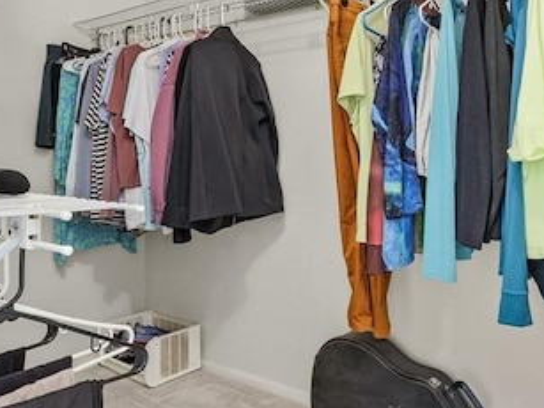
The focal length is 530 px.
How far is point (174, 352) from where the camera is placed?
2666 millimetres

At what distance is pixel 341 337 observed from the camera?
6.76 feet

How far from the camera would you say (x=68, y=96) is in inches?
98.9

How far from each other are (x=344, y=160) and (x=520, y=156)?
0.67 m

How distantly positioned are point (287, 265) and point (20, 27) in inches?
66.1

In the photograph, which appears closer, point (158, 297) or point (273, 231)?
point (273, 231)

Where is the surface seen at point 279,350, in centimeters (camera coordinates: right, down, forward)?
(4, 66, 247)

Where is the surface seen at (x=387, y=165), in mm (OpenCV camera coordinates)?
(333, -111, 1498)

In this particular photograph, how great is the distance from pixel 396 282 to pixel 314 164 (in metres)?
0.60

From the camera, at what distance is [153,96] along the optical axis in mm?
2206

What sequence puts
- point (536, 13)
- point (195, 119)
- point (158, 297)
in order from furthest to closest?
point (158, 297), point (195, 119), point (536, 13)

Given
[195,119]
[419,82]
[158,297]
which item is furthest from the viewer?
[158,297]

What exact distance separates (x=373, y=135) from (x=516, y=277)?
1.84 feet

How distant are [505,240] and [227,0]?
185 centimetres

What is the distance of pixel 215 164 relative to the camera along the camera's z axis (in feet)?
6.63

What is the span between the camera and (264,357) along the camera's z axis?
2527 millimetres

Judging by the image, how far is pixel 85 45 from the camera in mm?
2823

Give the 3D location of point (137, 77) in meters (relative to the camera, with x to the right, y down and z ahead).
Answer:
(-0.55, -0.52, 2.20)

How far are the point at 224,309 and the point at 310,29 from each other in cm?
140

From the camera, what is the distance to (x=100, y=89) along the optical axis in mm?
2355

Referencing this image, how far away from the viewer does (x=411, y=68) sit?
4.78ft

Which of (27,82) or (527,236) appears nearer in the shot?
(527,236)
